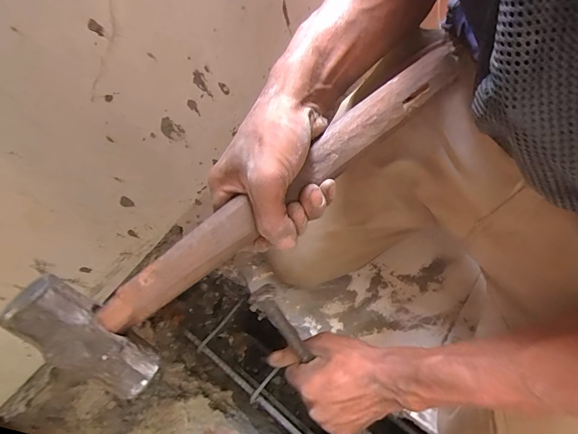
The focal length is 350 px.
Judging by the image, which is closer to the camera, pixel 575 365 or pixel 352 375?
pixel 575 365

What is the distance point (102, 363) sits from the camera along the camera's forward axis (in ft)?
0.80

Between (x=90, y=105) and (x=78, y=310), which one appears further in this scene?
(x=90, y=105)

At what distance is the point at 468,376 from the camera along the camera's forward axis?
0.27 meters

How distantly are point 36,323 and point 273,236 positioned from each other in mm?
152

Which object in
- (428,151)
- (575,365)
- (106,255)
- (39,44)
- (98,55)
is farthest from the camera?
(106,255)

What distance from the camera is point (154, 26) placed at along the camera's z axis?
347 mm

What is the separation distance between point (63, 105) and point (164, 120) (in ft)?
0.35

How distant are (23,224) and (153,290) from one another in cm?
17.8

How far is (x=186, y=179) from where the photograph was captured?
491 millimetres

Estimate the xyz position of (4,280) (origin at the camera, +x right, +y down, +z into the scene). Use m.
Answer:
(-0.267, 0.060, 0.356)

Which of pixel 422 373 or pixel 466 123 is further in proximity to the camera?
pixel 466 123

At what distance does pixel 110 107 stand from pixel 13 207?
12.2cm

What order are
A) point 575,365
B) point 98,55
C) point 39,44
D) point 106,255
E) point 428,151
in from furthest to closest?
point 106,255 → point 428,151 → point 98,55 → point 39,44 → point 575,365

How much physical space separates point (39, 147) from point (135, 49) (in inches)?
4.86

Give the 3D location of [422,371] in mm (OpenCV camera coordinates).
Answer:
(119, 137, 301)

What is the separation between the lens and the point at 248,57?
1.517ft

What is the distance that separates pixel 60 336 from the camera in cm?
23.2

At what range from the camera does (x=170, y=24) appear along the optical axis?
35.8 cm

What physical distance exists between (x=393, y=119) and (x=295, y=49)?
0.319ft

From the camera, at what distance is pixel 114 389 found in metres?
0.25

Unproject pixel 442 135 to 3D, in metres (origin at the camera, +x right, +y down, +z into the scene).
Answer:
(0.165, -0.087, 0.361)

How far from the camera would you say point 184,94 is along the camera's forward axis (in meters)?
0.42
